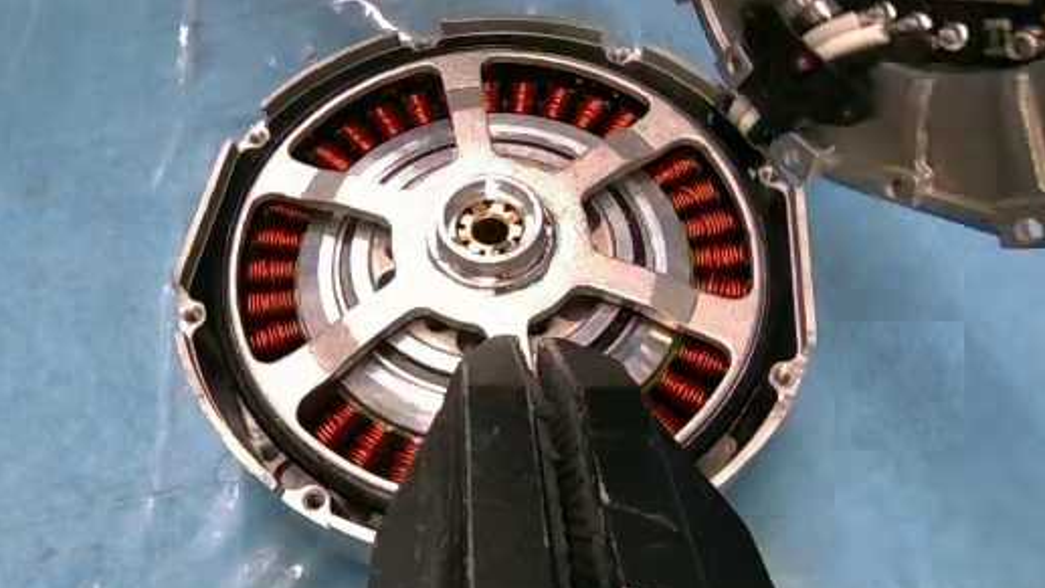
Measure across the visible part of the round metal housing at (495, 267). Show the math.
Physical size ~ 9.0 cm
Opposite edges: (183, 318), (804, 218)
Apparent size = sqrt((804 - 183)**2 + (318 - 218)**2) = 629 px
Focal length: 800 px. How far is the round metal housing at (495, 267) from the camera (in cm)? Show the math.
Depth = focal length * physical size / apparent size = 800 * 9.0 / 629 = 11.4 cm
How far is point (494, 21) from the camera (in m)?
0.134
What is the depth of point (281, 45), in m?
0.198
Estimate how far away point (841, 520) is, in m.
0.124
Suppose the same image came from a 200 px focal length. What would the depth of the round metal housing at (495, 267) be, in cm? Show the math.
Depth = focal length * physical size / apparent size = 200 * 9.0 / 629 = 2.9 cm
